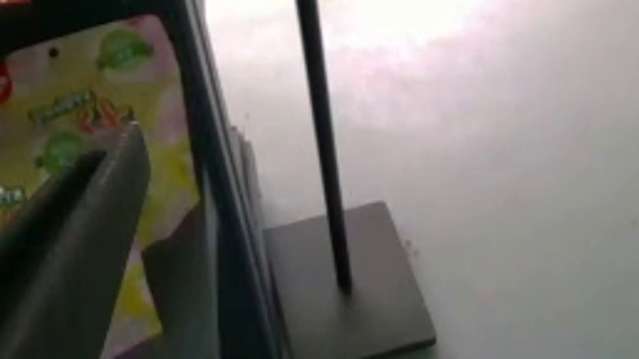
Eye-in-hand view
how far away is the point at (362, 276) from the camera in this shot About 1.293 meters
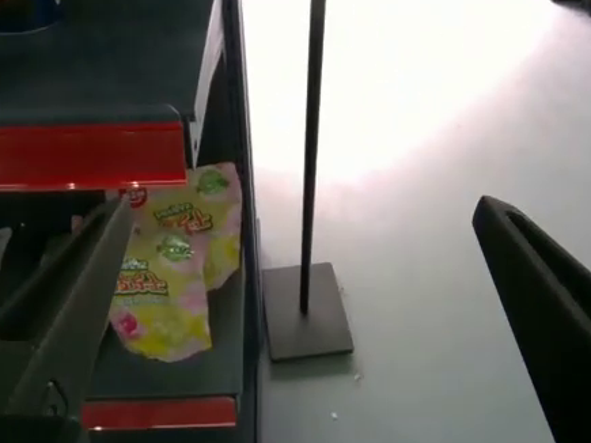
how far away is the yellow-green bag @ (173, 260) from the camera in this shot About 0.514 meters
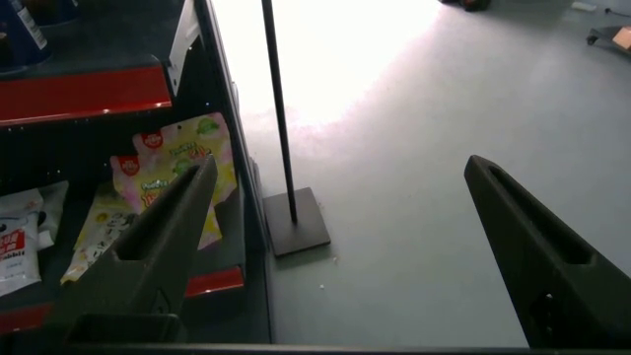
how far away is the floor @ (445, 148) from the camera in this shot About 1.704 meters
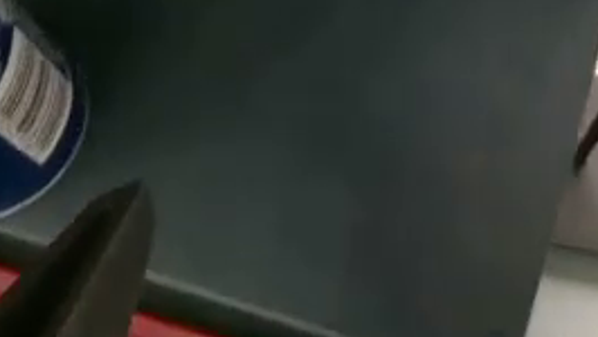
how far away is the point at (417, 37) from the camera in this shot About 0.225 meters
